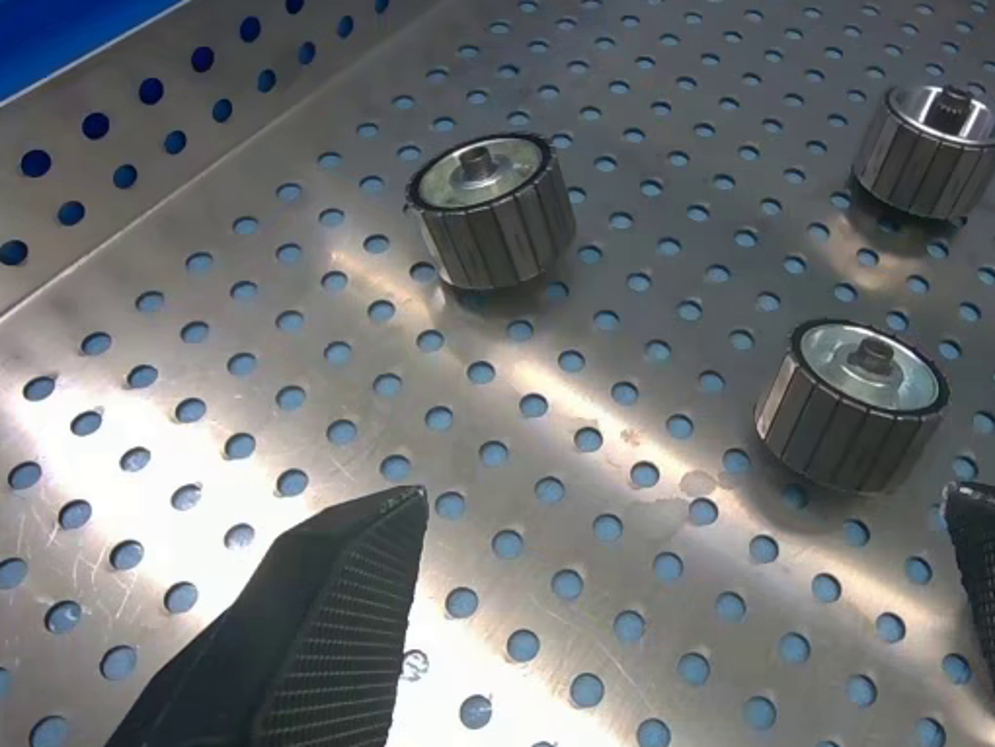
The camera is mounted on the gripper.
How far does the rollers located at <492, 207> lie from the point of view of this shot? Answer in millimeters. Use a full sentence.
Relative to the camera, the rollers located at <492, 207> sits at a depth of 177 mm.
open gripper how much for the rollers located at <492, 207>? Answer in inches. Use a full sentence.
Measured across, the rollers located at <492, 207> comes to 1.4 in.
